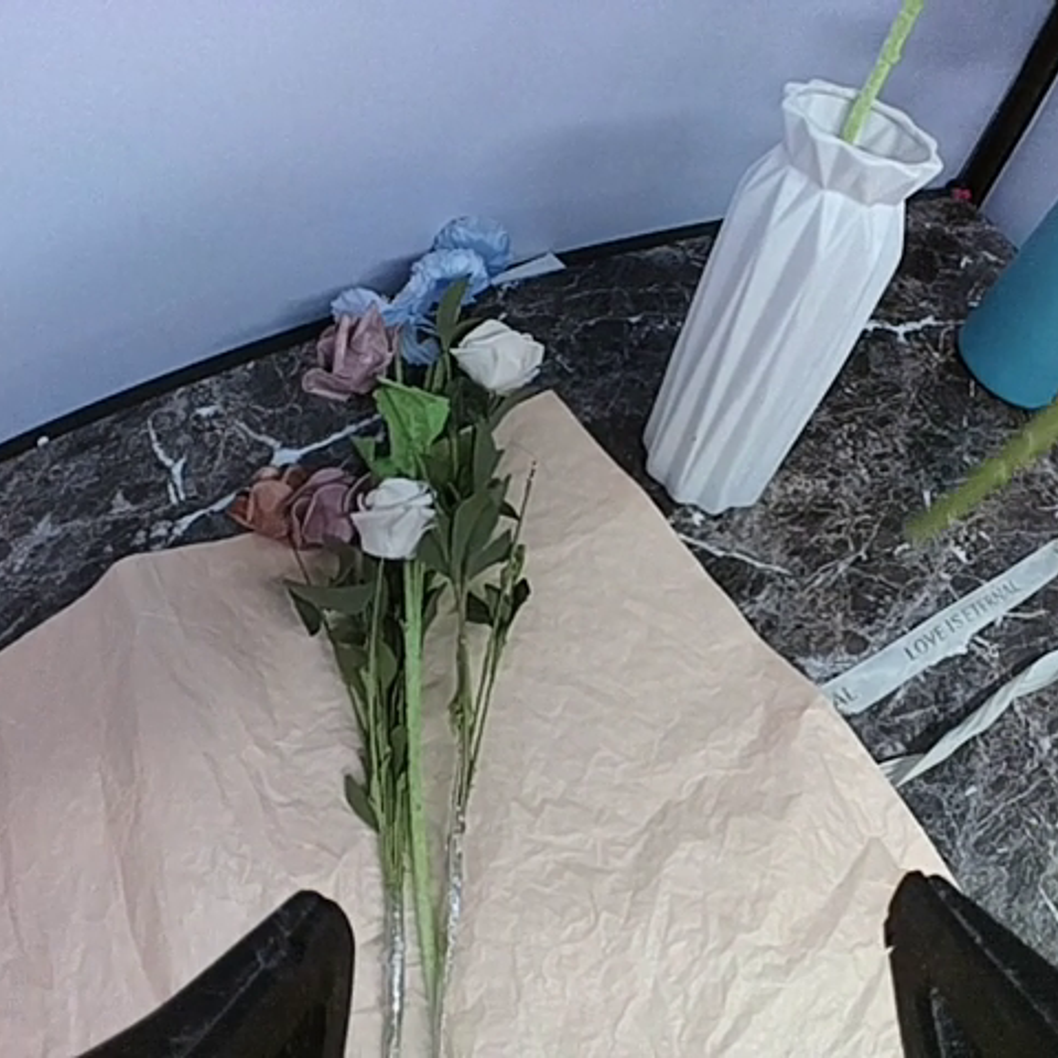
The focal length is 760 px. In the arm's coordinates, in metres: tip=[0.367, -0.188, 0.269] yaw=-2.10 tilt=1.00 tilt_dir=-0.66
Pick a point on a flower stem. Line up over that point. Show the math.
Flower stem: at (891, 54)
Spot straight below the gripper: (512, 952)
Offset right in the picture ≈ 0.118 m
Offset up in the picture ≈ 0.300 m
Picture right, in the arm's axes = (cos(yaw), sin(yaw)) = (cos(-2.10), sin(-2.10)) = (-0.505, -0.863)
Picture up, in the arm's axes = (-sin(yaw), cos(yaw)) = (0.863, -0.505)
Move = offset right · picture right + offset up · picture up = 0.118 · (-0.505, -0.863) + 0.300 · (0.863, -0.505) = (0.199, -0.253) m
Target = tip + move = (0.367, -0.188) + (0.199, -0.253) = (0.566, -0.441) m
Length of the move = √(0.199² + (-0.253)²) = 0.322 m
Already lined up (within 0.02 m)? 0.322 ≥ 0.02, so no
